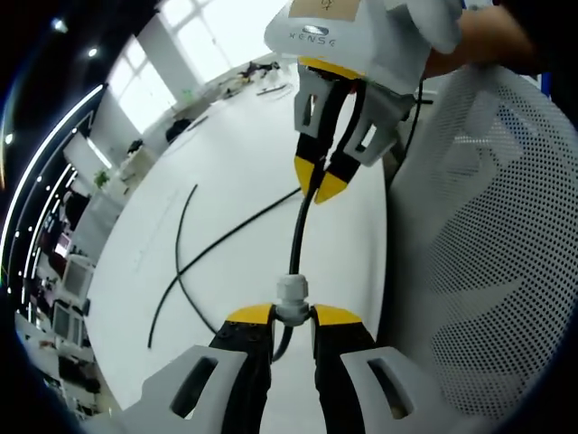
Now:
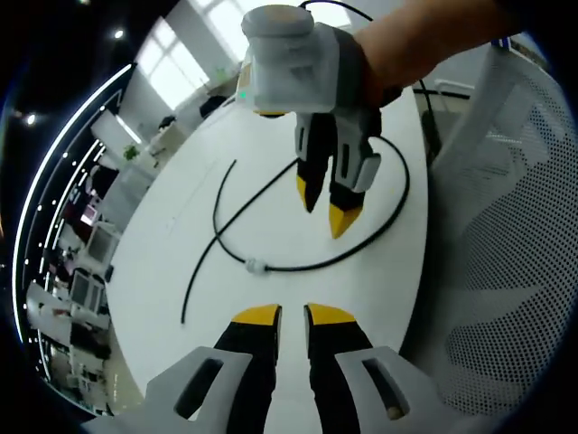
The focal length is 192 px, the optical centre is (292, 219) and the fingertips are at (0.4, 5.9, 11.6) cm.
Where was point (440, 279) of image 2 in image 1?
[406, 287]
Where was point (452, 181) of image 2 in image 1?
[419, 187]
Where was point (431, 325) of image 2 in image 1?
[401, 332]
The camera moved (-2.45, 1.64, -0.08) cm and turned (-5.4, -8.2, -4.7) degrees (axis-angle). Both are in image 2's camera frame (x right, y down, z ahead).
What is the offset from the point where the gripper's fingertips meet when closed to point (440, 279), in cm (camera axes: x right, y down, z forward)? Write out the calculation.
Match in image 1: (406, 287)
Lens distortion: too large to triangulate
Depth by eye: about 16.6 cm
Right of the camera: about 17.3 cm
Down from the camera: about 7.1 cm
Offset = (right, down, depth) - fingertips = (17.3, 7.1, 16.6) - (0.4, 5.9, 11.6) = (16.9, 1.2, 5.0) cm
Between the fingers? no
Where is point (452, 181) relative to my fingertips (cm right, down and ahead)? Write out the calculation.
Match in image 1: (419, 187)
Lens distortion: too large to triangulate
Depth by eye: about 19.3 cm
Right of the camera: about 22.4 cm
Down from the camera: about -5.3 cm
Offset = (right, down, depth) - fingertips = (22.4, -5.3, 19.3) - (0.4, 5.9, 11.6) = (22.0, -11.2, 7.7) cm
Between the fingers? no
